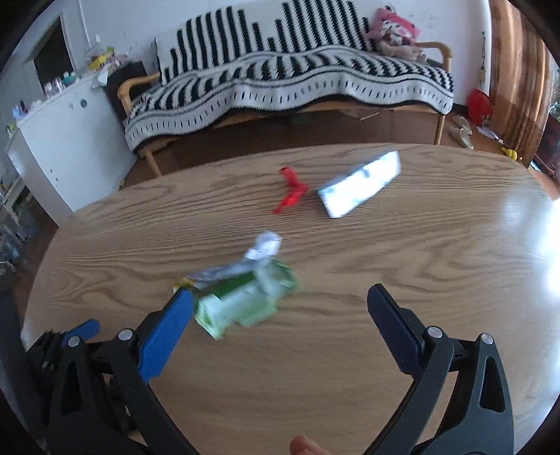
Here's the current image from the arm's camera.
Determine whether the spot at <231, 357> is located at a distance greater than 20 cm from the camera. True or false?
False.

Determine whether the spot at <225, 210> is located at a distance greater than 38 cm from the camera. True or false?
False.

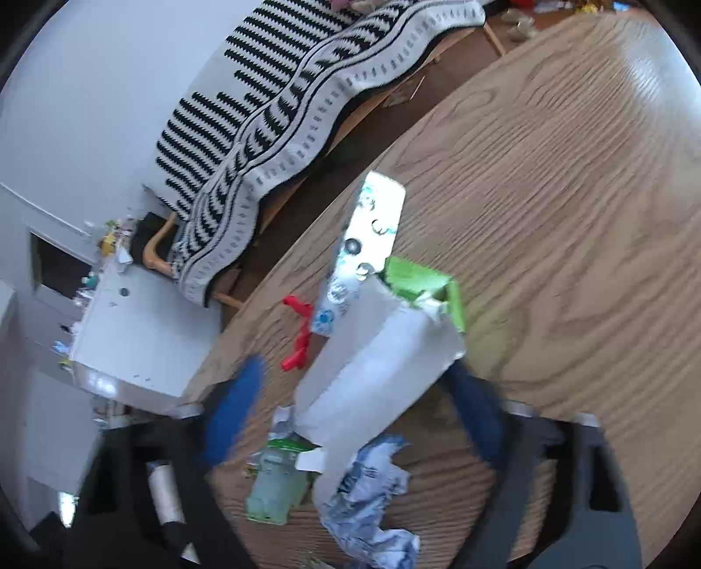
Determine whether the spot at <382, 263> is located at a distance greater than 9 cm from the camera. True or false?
True.

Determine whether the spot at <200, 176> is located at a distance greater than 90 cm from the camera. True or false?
True.

